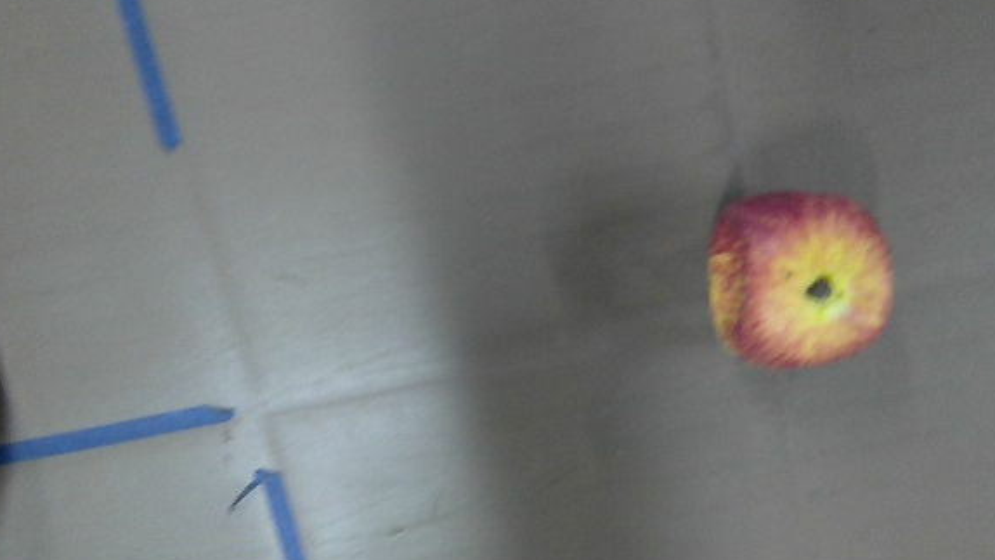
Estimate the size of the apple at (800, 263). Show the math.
Physical size ≈ 7.2 cm
Opposite edges: (800, 193), (800, 366)
Size in pixels = 366 − 193 = 173 px
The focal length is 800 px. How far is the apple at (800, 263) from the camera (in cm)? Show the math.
Depth = focal length × physical size / size in pixels = 800 × 7.2 / 173 = 33.3 cm
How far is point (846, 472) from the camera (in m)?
0.397
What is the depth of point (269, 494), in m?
0.411
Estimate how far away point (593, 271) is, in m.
0.386
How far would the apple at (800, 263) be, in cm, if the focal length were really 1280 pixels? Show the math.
Depth = focal length × physical size / size in pixels = 1280 × 7.2 / 173 = 53.3 cm
